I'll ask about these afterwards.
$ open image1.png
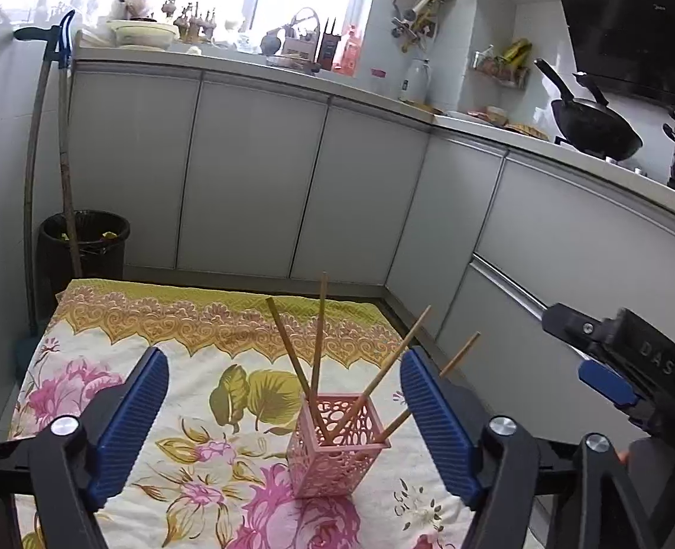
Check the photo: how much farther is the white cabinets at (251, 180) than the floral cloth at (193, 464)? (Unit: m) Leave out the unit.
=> 0.759
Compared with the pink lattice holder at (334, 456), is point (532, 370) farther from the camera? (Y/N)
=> Y
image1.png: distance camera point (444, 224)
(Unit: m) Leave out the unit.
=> 1.164
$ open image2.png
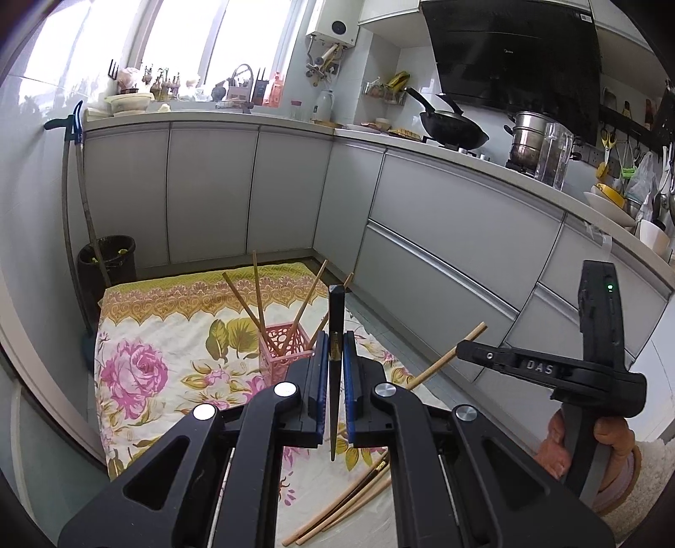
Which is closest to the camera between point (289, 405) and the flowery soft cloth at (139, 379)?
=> point (289, 405)
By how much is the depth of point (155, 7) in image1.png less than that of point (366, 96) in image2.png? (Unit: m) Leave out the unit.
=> 0.292
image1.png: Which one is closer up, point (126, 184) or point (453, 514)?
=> point (453, 514)
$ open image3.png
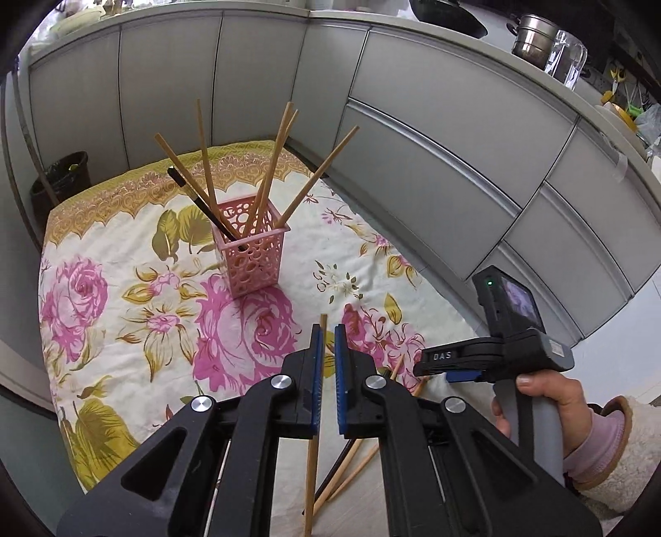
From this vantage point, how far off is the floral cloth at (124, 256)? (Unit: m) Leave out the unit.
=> 0.293
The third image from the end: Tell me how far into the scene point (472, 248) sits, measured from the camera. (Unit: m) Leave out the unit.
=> 1.045
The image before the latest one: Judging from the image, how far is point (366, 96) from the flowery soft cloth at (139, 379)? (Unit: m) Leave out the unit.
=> 1.798
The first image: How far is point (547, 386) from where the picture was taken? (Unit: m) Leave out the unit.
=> 0.750
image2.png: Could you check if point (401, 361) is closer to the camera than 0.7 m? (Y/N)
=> N
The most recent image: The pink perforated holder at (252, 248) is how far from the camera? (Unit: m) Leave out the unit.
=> 0.263
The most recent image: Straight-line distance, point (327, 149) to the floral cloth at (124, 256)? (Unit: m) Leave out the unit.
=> 0.940
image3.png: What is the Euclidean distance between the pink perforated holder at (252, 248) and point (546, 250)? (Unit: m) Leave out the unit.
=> 0.711
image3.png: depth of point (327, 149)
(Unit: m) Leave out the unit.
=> 1.026
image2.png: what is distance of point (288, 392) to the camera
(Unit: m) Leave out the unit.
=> 0.076
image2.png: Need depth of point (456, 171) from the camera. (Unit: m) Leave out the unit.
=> 0.743
